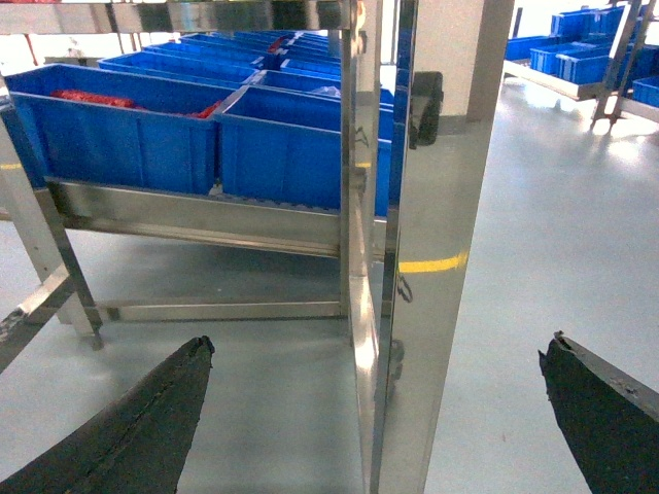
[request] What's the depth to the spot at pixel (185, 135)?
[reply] roughly 81.5 cm
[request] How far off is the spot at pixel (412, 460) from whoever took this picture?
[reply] roughly 31.0 cm
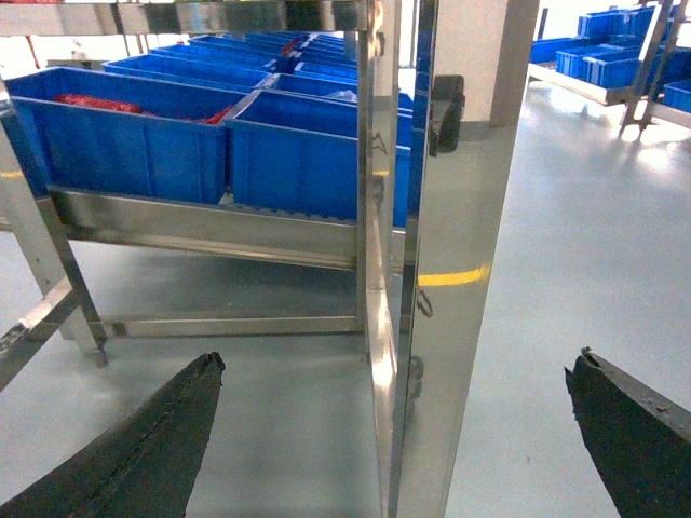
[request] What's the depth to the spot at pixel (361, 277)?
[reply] roughly 83.1 cm
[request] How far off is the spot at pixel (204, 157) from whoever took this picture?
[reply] roughly 83.4 cm
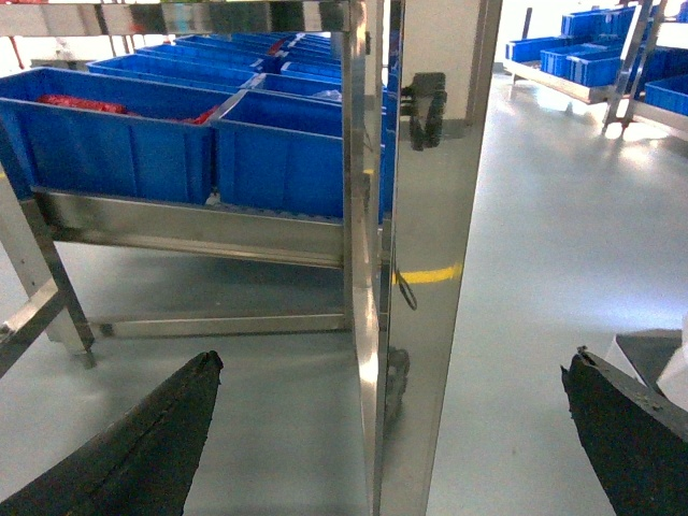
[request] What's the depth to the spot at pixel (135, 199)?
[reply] roughly 83.6 cm
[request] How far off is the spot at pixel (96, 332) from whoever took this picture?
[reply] roughly 91.7 cm
